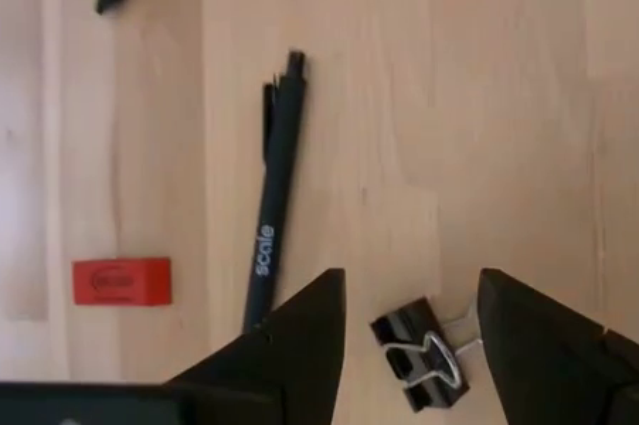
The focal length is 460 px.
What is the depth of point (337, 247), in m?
0.157
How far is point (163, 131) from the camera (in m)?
0.184
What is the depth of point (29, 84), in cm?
21.2
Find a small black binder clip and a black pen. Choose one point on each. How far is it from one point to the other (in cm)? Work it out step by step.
Small black binder clip: at (421, 360), depth ≈ 14.2 cm
Black pen: at (271, 204), depth ≈ 15.7 cm
Offset in the image plane ≈ 6.9 cm
Depth offset = 15.7 - 14.2 = 1.5 cm
Straight-line distance = √(offset in the image plane² + depth offset²) = √(6.9² + 1.5²) = 7.1 cm
